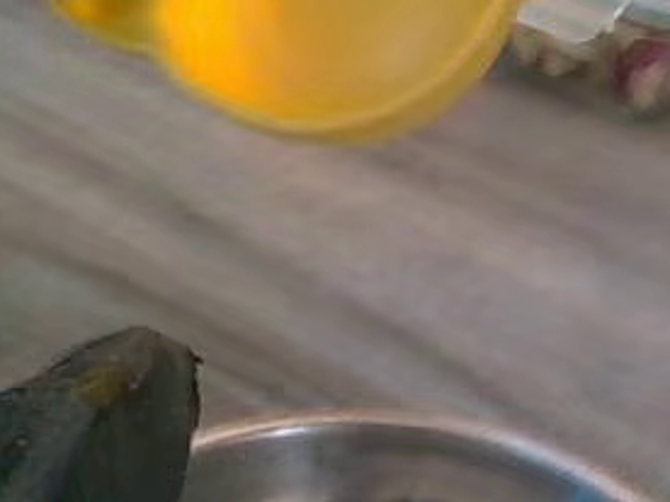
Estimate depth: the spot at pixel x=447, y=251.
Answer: Estimated at 14.3 inches.
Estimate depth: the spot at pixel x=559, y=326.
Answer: Estimated at 12.7 inches.
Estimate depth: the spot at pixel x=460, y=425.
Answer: Estimated at 9.0 inches.
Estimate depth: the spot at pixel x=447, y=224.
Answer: Estimated at 14.9 inches.
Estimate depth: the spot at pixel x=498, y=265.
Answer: Estimated at 14.0 inches.
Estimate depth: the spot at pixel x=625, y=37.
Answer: Estimated at 18.1 inches.
